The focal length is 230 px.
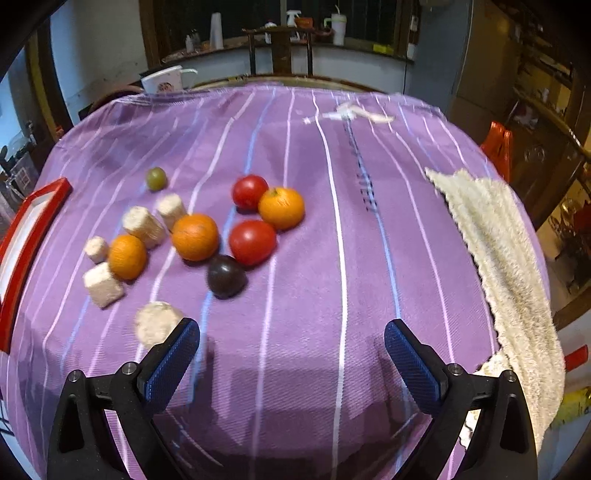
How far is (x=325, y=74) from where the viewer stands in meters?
1.174

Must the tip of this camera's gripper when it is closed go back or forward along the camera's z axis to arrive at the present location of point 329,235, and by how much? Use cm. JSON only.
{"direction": "forward", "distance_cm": 4.4}

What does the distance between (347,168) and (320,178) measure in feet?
0.113

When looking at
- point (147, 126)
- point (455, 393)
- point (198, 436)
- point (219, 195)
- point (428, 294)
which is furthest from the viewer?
point (147, 126)

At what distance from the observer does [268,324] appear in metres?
0.137

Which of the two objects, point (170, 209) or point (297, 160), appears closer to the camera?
point (170, 209)

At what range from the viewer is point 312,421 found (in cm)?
10.2

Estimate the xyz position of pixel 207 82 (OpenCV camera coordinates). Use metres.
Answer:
(-0.332, -0.674, 0.653)

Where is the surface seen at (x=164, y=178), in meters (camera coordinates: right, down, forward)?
(-0.138, -0.082, 0.209)

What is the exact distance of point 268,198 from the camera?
6.53 inches

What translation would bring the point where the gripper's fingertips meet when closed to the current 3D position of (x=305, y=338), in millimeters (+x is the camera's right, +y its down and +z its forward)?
(7, 15, 2)

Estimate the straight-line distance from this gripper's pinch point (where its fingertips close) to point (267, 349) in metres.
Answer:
0.026

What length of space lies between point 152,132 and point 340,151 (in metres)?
0.341

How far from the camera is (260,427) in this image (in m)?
0.100

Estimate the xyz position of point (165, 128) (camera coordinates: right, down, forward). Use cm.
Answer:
(-23.0, -22.8, 31.7)

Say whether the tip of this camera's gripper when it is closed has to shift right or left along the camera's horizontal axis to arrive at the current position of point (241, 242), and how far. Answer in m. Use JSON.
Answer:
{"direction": "left", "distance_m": 0.034}

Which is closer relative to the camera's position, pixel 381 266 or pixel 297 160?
pixel 381 266

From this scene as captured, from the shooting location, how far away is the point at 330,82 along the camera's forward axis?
2.006 feet

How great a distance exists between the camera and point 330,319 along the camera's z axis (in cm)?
13.9

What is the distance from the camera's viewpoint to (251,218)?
0.187 meters

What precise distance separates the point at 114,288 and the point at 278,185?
173mm

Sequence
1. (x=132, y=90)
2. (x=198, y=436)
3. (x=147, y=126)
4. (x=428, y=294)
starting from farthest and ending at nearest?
1. (x=132, y=90)
2. (x=147, y=126)
3. (x=428, y=294)
4. (x=198, y=436)

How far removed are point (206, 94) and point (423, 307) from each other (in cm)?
55.8

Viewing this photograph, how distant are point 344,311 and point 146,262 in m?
0.159

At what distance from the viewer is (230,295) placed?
0.484 feet

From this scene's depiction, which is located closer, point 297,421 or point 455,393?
point 455,393

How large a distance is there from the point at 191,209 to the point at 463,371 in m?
0.224
